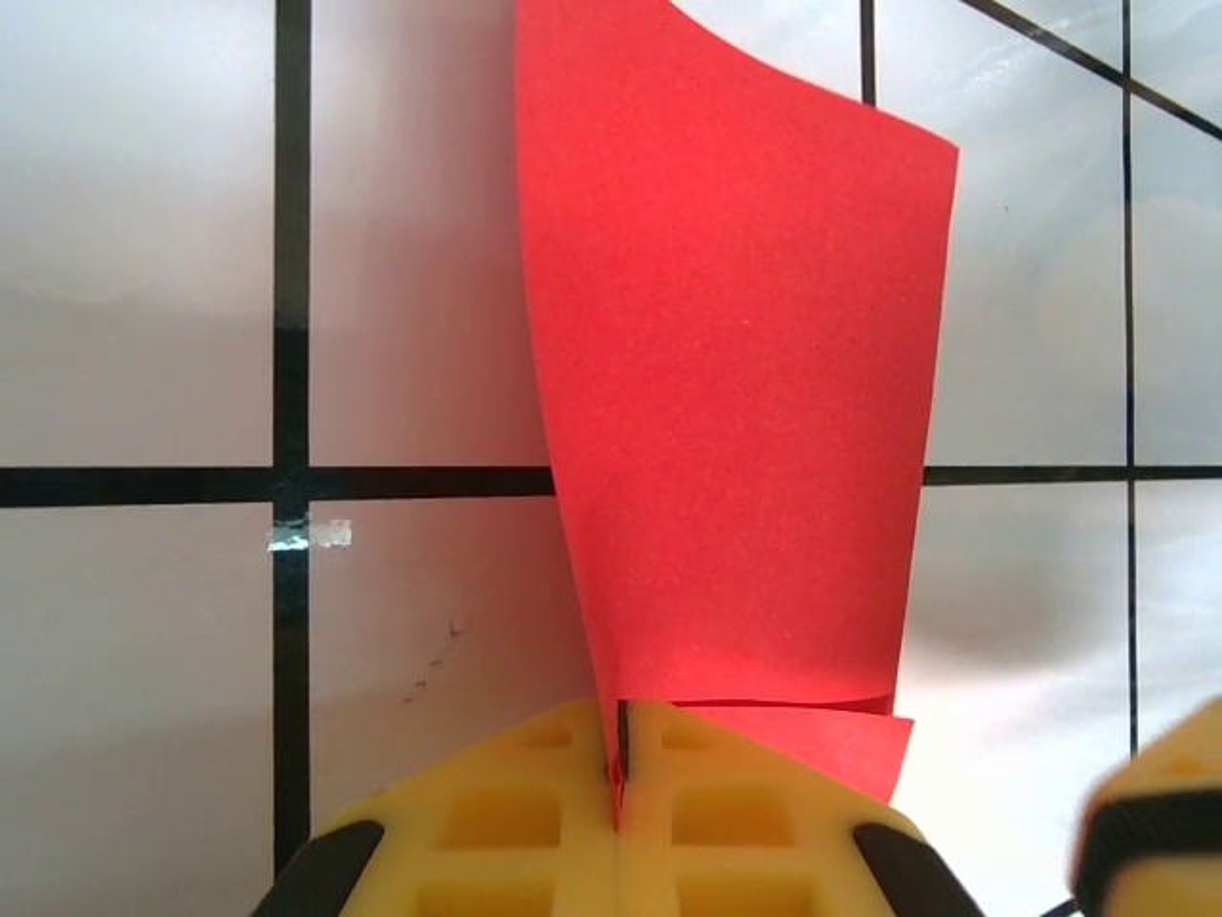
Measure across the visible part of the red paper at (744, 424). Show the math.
Real size ≈ 10.4 cm
Endpoints: (733, 47), (753, 701)
Size in the image = sqrt((753 - 733)^2 + (701 - 47)^2) = 654 px
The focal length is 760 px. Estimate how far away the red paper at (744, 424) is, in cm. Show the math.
Depth = focal length * real size / size in the image = 760 * 10.4 / 654 = 12.1 cm
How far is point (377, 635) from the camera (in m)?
0.091
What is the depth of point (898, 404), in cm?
14.0
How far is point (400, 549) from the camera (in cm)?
9.3
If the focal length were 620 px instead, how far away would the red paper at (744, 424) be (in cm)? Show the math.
Depth = focal length * real size / size in the image = 620 * 10.4 / 654 = 9.9 cm
